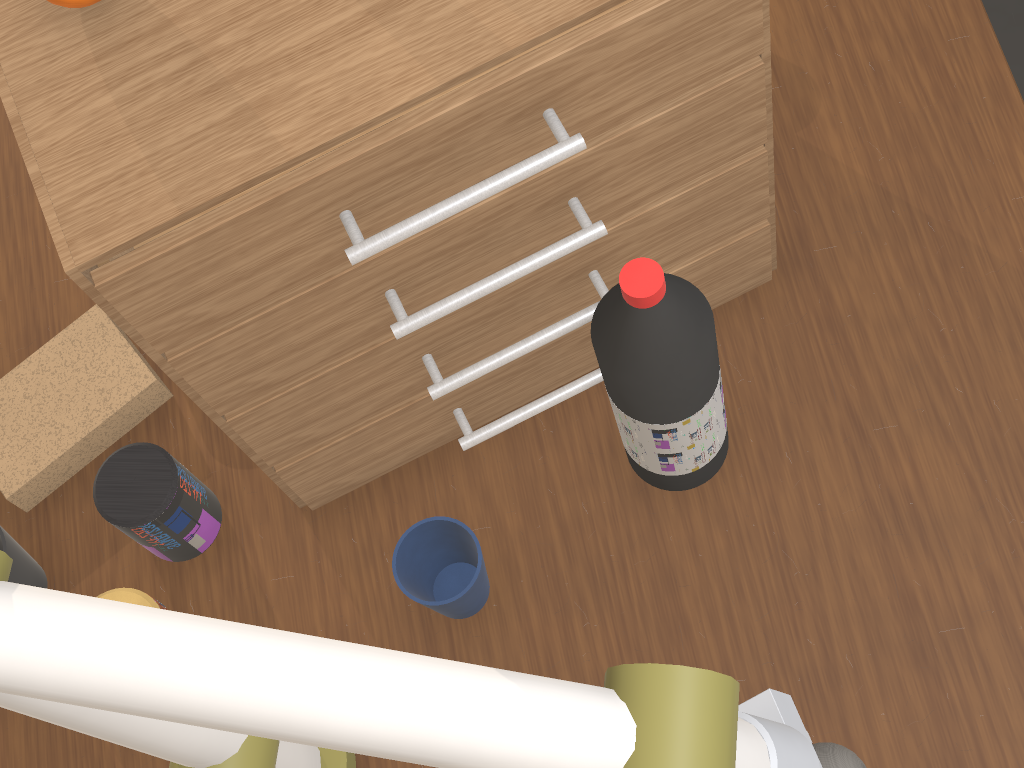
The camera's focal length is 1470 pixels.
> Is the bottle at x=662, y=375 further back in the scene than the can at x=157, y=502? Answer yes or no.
no
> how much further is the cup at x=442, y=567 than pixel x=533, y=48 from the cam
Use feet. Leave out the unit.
0.7
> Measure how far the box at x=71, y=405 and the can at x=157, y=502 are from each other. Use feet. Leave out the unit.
0.6
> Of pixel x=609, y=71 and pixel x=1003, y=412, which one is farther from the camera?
pixel x=1003, y=412
